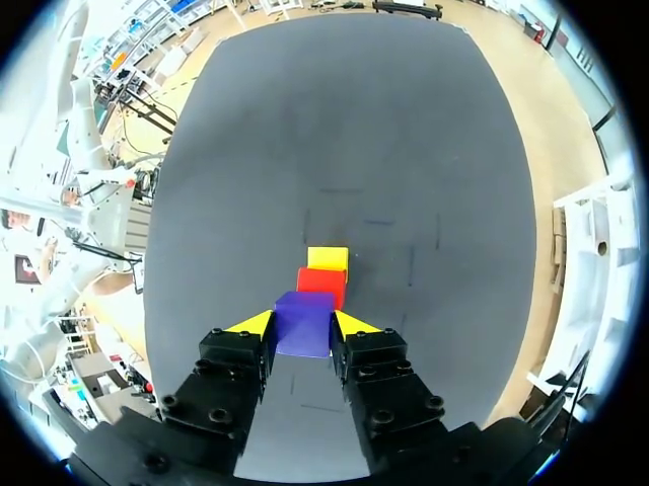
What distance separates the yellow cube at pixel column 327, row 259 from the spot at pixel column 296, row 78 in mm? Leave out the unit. 324
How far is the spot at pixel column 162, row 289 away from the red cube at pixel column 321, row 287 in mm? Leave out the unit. 346
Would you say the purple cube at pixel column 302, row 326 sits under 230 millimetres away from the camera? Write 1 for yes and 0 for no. 1
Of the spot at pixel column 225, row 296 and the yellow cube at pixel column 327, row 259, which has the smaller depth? yellow cube at pixel column 327, row 259
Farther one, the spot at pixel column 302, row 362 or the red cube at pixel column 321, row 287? spot at pixel column 302, row 362
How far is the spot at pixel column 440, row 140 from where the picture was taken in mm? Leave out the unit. 232
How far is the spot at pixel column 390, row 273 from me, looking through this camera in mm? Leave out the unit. 234
